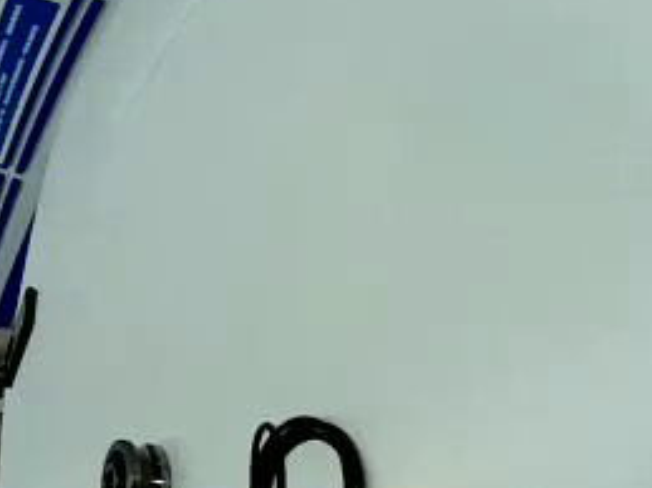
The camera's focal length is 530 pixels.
Prompt: Of the spot at pixel x=66, y=373 and the spot at pixel x=177, y=368, which is a longer way from the camera?
Response: spot at pixel x=66, y=373

Prompt: From the camera, how far is the spot at pixel x=132, y=280, in inches? A rough figure will do. Just the number.
Response: 12

Prompt: I'd like the distance from the camera to the spot at pixel x=368, y=348. Give it in inches. A rough figure will do. Just the number.
Response: 6

Prompt: Is the spot at pixel x=26, y=139 or the spot at pixel x=597, y=215 the nearer one?
Response: spot at pixel x=597, y=215

Prompt: Distance of the spot at pixel x=6, y=91 from camera < 200 in? Return a boolean.
Response: true

Prompt: Distance between the spot at pixel x=6, y=91 and the spot at pixel x=597, y=215 please
Give it in inches. A rough figure will do. Just the number.
Response: 109

Prompt: Could you work out the distance between the spot at pixel x=132, y=280 and the spot at pixel x=66, y=373, in inches? A rough figure will do. Just the number.
Response: 6

